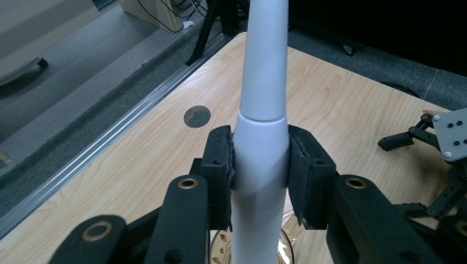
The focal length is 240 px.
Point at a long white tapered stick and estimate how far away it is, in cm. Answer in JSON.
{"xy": [261, 131], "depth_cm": 8.4}
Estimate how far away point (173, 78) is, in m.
1.327
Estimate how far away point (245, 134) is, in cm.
8.7
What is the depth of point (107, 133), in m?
1.168
